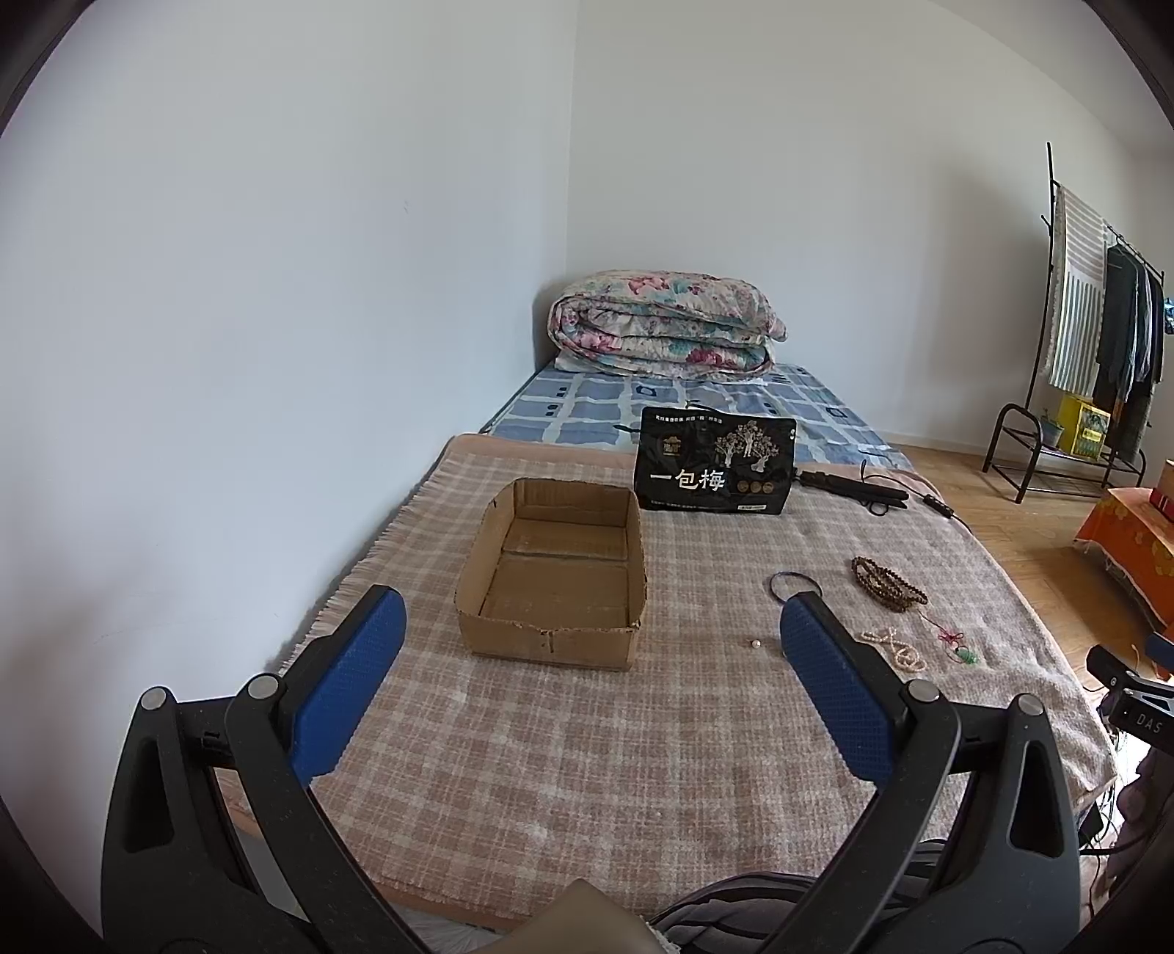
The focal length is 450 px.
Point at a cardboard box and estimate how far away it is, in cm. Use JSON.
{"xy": [552, 584], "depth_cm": 49.6}
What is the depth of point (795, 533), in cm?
61.0
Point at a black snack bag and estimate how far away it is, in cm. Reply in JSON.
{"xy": [715, 461], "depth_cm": 63.8}
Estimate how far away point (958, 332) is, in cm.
155.4
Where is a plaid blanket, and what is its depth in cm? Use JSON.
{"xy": [486, 783], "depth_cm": 28.0}
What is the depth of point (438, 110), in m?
0.524
